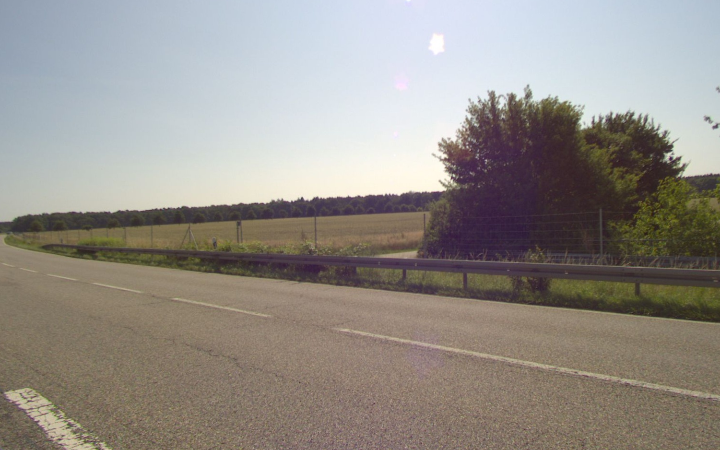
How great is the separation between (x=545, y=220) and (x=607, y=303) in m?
9.94

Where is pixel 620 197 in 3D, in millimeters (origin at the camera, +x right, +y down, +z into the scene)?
(10157, -1029, 18132)

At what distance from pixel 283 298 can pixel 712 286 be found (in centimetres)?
877

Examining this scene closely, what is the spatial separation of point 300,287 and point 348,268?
1.70 meters

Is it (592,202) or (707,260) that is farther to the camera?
(592,202)

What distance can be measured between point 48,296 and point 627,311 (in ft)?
45.1

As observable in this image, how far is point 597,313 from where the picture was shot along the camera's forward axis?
8418 millimetres

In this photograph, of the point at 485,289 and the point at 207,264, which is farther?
the point at 207,264

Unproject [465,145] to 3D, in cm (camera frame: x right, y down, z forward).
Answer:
(475, -346, 2119)

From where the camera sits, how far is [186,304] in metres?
10.9

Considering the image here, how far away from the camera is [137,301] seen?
11679mm

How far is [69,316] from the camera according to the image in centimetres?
955

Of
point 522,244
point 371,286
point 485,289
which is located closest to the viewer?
point 485,289

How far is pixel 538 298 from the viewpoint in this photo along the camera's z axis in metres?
9.73

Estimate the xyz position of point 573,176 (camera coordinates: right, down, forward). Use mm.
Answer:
(8501, -1863, 18616)

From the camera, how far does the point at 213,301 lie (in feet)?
36.7

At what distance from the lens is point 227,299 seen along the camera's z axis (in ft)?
38.1

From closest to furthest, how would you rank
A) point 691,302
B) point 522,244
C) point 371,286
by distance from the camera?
point 691,302, point 371,286, point 522,244

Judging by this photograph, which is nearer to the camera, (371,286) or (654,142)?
(371,286)

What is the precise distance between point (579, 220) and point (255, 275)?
12.3 metres

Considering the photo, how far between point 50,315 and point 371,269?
26.1 feet

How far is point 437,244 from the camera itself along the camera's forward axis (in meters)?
21.5

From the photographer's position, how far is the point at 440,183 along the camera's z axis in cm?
2355
